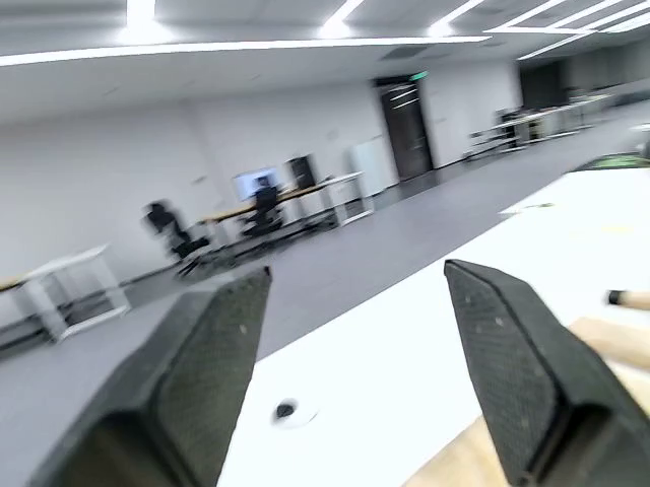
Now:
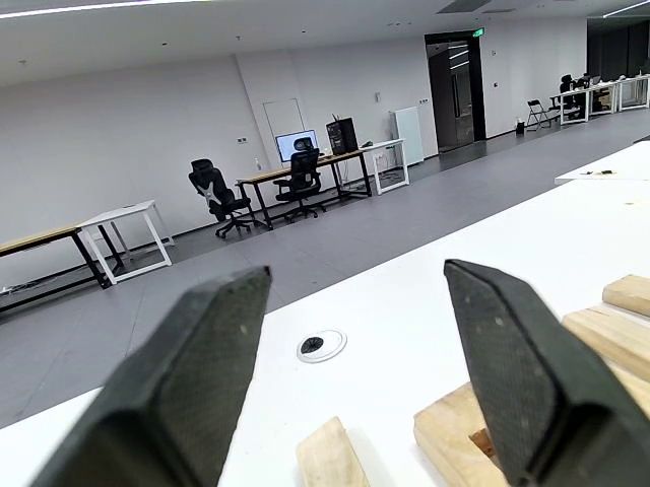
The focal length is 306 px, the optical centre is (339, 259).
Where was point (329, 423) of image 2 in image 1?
out of view
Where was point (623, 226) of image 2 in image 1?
[567, 256]
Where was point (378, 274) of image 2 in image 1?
[349, 319]
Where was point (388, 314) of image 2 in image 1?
[363, 364]
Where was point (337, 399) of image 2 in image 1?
[318, 470]
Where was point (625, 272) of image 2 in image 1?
[575, 304]
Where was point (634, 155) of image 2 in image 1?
[569, 186]
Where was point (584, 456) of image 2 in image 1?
on the gripper
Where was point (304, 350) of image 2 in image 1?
[276, 417]
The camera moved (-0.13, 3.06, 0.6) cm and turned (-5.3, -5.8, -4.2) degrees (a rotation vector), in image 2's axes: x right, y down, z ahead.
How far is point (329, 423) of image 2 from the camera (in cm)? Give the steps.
In image 1: out of view, so can't triangulate
Depth by eye ≈ 25.3 cm
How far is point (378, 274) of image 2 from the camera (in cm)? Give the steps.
In image 1: (349, 319)
Lens distortion: small
Corrected for the turn = (349, 319) rotated by (5.3, 5.8, 4.2) degrees = (376, 292)
Parallax in y = 292 − 274 = 18 px
Pixels from centre = 292 − 259 = 33 px
Depth = (focal length × move down − pixels from centre × move ahead) / parallax = (306 × 3.06 − 33 × 0.6) / 18 = (936.36 − 19.8) / 18 = 916.56 / 18 = 50.9 cm
